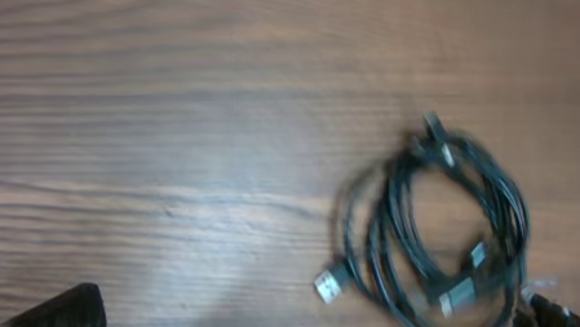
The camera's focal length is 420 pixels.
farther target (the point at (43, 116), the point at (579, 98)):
The point at (579, 98).
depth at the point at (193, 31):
272 millimeters.
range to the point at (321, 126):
288 millimeters.
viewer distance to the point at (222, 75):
272 millimeters.
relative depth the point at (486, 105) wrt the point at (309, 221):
76 millimeters.
